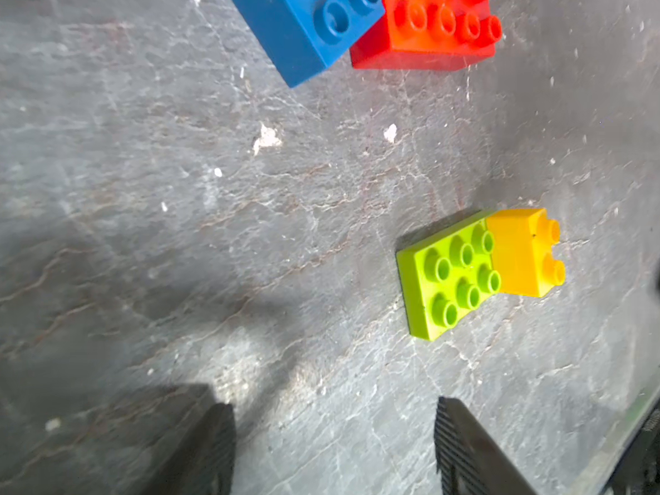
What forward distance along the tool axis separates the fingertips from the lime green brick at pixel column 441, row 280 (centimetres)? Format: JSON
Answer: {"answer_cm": 4.7}
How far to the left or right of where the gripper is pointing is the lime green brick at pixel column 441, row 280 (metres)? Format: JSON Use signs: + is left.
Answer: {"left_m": -0.038}
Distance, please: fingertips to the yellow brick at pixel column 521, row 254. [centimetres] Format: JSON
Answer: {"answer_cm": 10.0}
